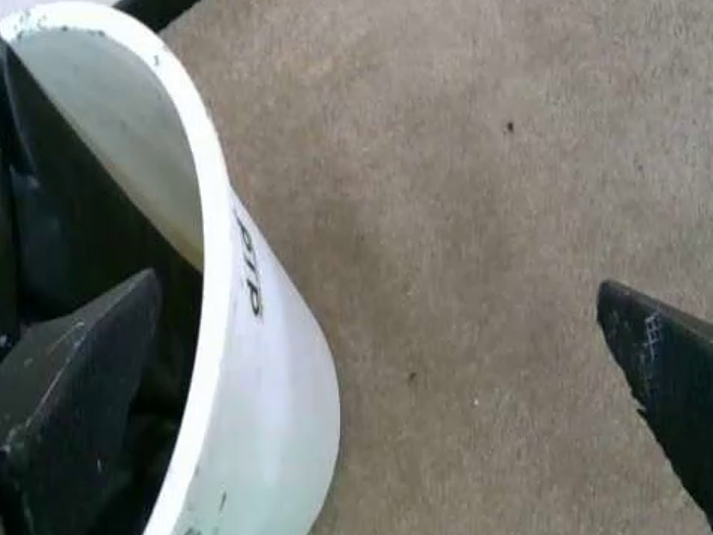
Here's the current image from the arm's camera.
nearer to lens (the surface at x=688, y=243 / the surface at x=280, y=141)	surface at x=688, y=243
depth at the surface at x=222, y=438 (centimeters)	18.1
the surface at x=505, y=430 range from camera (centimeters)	38.8
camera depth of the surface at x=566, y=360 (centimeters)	39.5
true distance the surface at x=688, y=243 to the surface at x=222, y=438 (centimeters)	38.1
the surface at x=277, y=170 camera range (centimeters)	50.9
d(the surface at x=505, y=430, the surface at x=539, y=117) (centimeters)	21.4
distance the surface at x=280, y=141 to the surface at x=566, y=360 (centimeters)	31.7
